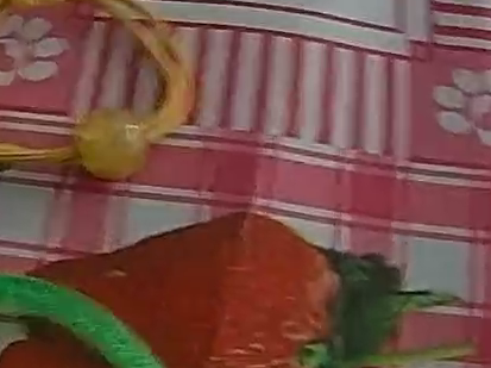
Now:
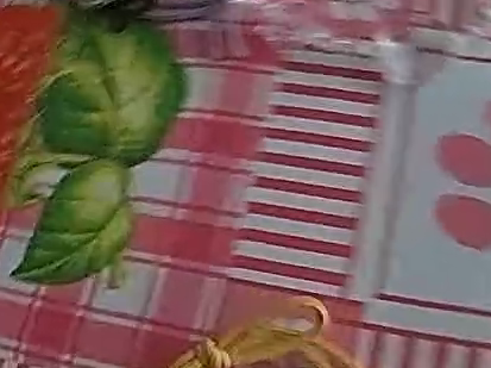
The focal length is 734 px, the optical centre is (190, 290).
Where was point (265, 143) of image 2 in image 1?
out of view
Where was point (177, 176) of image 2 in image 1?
out of view
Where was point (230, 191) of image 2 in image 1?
out of view
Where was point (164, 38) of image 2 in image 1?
out of view
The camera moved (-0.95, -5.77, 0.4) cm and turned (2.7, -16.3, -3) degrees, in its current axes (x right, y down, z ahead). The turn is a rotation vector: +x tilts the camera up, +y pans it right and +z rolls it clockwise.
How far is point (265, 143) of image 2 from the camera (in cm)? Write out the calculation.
Same point in image 1: out of view, so can't triangulate
Depth ≈ 16.2 cm
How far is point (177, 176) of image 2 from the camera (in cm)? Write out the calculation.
Same point in image 1: out of view, so can't triangulate
Depth ≈ 16.5 cm
